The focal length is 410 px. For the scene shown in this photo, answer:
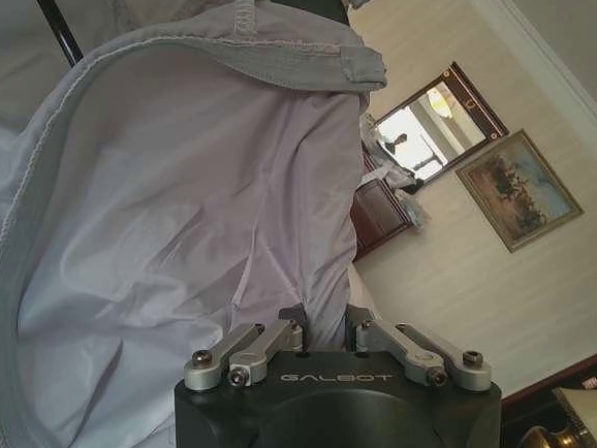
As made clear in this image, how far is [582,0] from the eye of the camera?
8.354ft

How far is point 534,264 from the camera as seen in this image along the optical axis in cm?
324.4

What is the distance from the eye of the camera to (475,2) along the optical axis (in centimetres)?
339.8

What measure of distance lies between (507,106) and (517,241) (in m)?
1.117

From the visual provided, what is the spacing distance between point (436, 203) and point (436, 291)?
29.91 inches

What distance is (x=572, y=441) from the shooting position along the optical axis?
1999 mm

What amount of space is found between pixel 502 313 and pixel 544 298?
0.342 m

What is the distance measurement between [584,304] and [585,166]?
3.563ft

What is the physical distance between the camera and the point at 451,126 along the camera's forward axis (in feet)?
11.145

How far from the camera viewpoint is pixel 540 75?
324.0cm

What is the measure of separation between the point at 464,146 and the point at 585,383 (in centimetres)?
205.3

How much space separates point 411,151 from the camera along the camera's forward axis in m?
3.491

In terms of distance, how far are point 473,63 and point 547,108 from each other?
70.8 cm

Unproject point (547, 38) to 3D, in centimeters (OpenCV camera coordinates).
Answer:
(196.9, -146.6, 313.7)

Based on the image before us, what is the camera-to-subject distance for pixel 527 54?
3.271 meters

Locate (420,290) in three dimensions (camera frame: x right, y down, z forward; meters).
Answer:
(1.068, 0.583, 3.514)

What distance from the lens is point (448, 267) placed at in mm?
3445

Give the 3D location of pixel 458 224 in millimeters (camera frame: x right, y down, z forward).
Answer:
(1359, 5, 3423)
